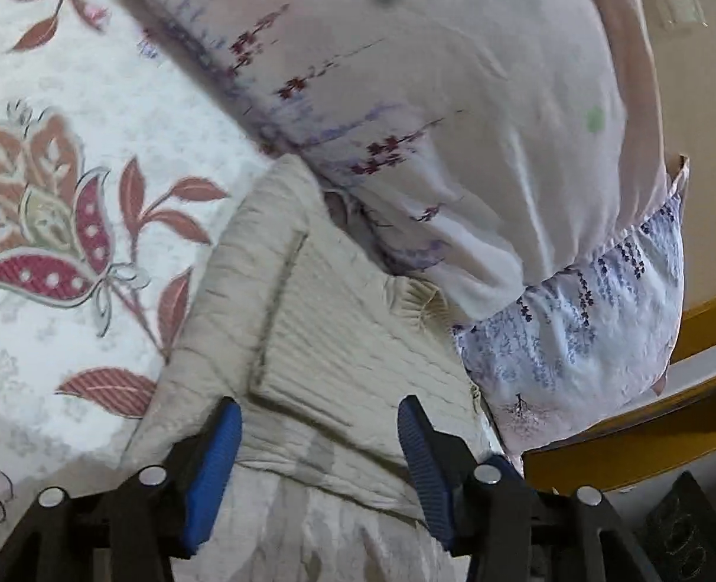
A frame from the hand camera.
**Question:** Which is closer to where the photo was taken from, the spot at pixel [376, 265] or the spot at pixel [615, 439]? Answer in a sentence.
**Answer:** Between the spot at pixel [615, 439] and the spot at pixel [376, 265], the nearer to the camera turns out to be the spot at pixel [376, 265].

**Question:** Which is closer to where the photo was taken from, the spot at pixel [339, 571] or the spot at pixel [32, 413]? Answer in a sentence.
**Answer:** Between the spot at pixel [32, 413] and the spot at pixel [339, 571], the nearer to the camera turns out to be the spot at pixel [32, 413].

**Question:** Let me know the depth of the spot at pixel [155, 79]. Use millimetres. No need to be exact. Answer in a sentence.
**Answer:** The distance between the lens and the spot at pixel [155, 79] is 145 mm.

